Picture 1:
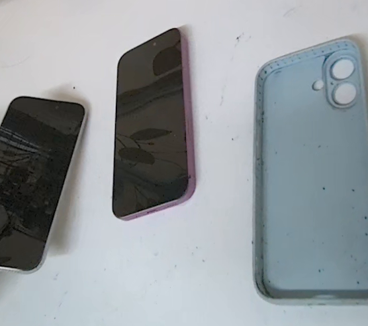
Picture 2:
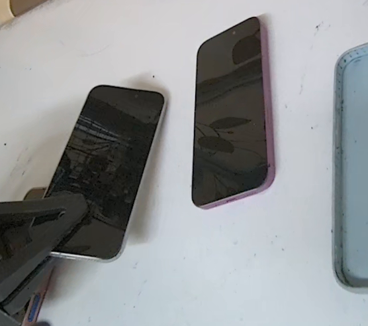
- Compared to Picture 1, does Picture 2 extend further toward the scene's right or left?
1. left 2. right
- 1
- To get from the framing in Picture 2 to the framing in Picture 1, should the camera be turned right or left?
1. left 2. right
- 2
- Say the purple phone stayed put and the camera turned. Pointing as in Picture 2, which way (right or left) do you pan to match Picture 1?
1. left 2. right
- 2
